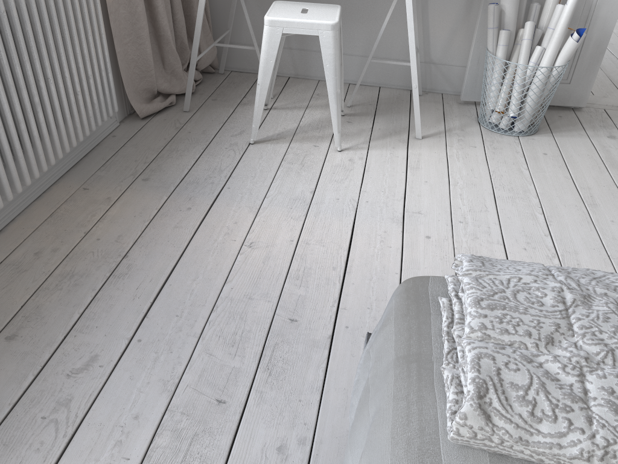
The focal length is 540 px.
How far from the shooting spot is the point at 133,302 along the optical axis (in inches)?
60.1

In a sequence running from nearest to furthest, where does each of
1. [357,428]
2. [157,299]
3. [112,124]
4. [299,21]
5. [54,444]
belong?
[357,428], [54,444], [157,299], [299,21], [112,124]

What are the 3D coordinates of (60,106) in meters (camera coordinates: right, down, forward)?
(-0.90, -0.45, 1.93)

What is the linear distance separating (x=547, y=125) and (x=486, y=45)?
20.0 inches

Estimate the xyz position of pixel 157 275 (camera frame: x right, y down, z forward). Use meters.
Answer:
(-0.46, 0.14, 1.63)

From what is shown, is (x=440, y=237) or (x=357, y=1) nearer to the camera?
(x=440, y=237)

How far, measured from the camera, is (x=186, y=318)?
58.5 inches

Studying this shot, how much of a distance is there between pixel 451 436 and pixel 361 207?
1.44 m

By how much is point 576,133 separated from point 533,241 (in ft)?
3.49

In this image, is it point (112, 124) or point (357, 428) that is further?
point (112, 124)

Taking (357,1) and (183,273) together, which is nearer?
(183,273)

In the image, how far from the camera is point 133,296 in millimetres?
1548

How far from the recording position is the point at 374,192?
2.08 meters

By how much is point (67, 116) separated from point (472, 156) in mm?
1649

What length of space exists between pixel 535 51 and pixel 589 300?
205cm

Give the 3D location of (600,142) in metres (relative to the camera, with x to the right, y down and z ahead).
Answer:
(1.40, -0.42, 2.56)

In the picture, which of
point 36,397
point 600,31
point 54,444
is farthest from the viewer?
point 600,31

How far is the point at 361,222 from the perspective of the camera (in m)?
1.91

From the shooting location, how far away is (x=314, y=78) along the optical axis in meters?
3.07

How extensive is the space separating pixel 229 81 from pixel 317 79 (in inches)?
19.7

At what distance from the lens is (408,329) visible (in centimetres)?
77

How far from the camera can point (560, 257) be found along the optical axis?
1795 millimetres

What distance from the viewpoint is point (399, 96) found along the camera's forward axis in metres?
2.92
